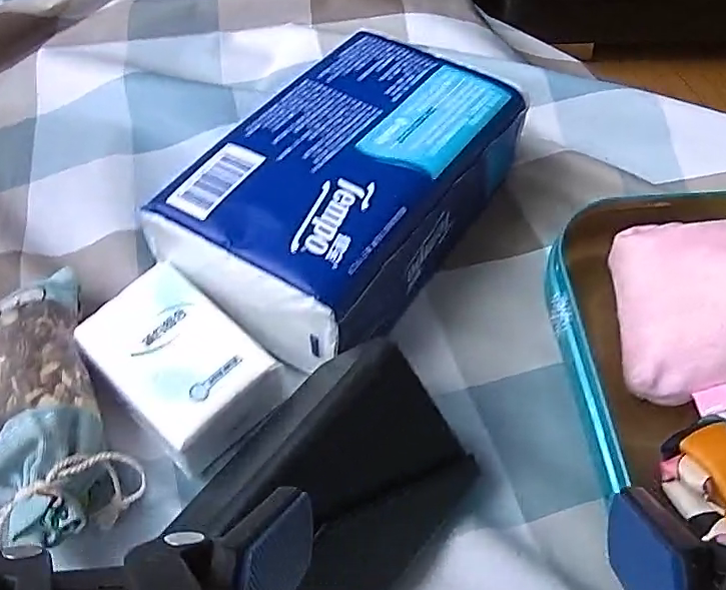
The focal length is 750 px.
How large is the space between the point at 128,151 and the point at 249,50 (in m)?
0.11

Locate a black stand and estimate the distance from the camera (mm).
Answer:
(349, 437), 224 mm

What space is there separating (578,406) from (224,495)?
0.474 feet

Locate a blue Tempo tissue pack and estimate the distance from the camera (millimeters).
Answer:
(338,187), 289 millimeters

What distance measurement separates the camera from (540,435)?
0.28 meters

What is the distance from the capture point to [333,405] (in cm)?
22.3

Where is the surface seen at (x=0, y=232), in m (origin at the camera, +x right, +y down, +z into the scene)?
(-0.188, -0.033, 0.354)

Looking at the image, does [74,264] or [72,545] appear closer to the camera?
[72,545]

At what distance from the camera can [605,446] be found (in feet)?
0.83

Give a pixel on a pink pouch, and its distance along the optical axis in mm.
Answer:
(699, 307), 269 mm

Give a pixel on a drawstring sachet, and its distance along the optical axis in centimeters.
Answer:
(24, 399), 26.4 centimeters

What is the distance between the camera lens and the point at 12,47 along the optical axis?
46.0cm

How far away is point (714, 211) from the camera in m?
0.32

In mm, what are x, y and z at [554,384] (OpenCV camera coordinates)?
(78, 36, 298)

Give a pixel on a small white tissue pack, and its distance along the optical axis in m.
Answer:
[179, 359], 0.271 m

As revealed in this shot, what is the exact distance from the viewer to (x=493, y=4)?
1058 millimetres

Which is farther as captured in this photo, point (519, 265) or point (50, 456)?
point (519, 265)

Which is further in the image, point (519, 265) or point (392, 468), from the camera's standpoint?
point (519, 265)

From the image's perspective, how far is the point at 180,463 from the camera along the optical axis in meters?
0.26

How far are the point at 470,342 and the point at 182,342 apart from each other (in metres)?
0.12

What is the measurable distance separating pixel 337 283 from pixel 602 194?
0.17m

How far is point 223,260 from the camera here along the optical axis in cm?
27.6
